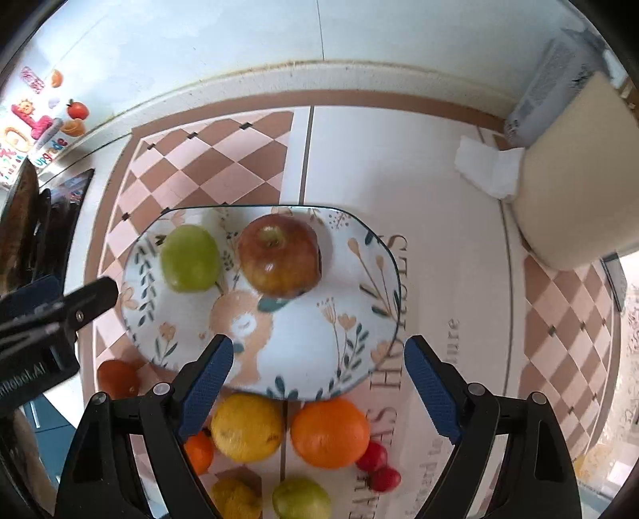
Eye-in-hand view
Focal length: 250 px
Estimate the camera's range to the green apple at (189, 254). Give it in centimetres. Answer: roughly 17.5 cm
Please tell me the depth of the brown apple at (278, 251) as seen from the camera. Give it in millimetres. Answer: roughly 161 mm
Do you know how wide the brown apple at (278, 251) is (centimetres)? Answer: roughly 5.6 cm
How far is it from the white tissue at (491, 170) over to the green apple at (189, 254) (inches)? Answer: roughly 12.6 in
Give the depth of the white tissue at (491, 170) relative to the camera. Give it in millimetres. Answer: roughly 215 mm
